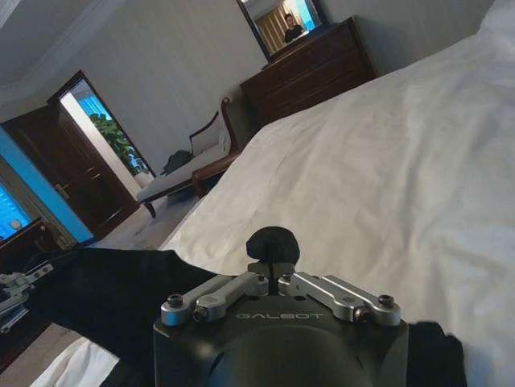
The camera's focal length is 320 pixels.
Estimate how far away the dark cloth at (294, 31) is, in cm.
301.7
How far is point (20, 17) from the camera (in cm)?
304.4
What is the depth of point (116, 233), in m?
4.524
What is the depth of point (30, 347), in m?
2.662
